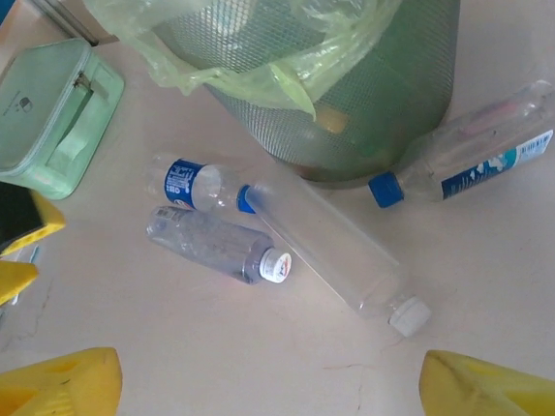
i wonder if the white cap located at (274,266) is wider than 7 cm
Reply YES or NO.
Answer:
NO
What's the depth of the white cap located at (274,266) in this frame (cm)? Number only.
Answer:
36
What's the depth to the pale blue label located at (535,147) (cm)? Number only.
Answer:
31
